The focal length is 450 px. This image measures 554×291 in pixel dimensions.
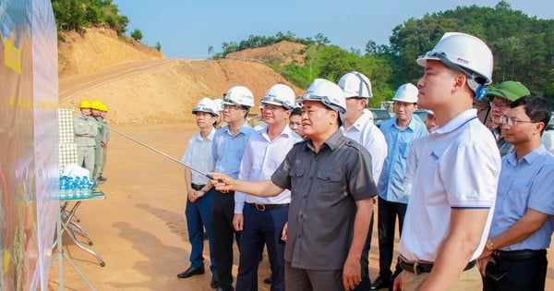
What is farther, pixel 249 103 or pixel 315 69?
pixel 315 69

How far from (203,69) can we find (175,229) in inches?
1636

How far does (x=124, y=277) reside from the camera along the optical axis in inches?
199

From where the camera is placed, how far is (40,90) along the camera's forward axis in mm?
2377

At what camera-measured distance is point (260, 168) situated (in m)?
4.00

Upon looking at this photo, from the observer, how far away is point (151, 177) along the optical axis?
37.3ft

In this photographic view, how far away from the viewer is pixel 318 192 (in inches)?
110

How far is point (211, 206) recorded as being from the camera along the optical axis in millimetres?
4566

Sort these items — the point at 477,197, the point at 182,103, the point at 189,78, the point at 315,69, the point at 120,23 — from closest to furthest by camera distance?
1. the point at 477,197
2. the point at 182,103
3. the point at 189,78
4. the point at 120,23
5. the point at 315,69

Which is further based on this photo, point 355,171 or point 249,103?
point 249,103

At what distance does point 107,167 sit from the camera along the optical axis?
12602 mm

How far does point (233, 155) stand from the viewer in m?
4.52

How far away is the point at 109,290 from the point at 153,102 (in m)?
30.5

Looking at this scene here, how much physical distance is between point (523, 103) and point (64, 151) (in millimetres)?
5927

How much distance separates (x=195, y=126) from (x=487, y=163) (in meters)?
28.5

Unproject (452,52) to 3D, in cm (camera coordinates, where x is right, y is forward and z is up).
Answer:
(73, 187, 39)

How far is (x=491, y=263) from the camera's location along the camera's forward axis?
2.79m

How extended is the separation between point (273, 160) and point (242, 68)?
4672 cm

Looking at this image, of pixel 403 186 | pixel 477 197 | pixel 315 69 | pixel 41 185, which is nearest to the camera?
pixel 477 197

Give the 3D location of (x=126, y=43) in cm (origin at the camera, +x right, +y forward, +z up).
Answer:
(-1688, 5047, 1136)

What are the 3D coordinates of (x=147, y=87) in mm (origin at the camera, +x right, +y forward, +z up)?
(-10177, 35406, 4563)

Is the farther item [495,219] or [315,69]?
[315,69]

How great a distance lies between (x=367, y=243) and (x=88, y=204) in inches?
258
